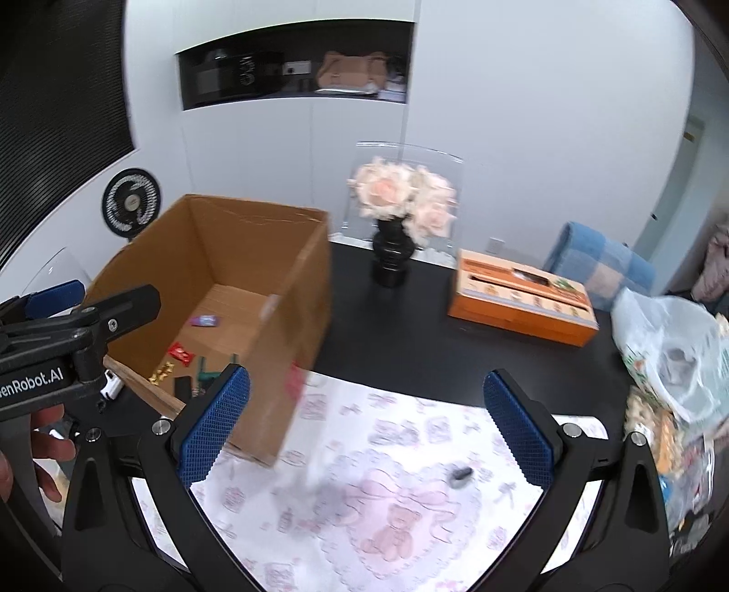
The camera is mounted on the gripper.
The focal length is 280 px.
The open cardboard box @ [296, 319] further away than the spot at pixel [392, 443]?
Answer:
nope
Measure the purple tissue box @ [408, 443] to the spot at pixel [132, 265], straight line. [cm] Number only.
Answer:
no purple tissue box in view
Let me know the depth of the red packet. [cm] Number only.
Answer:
40.1
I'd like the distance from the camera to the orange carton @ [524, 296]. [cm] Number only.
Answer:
49.0
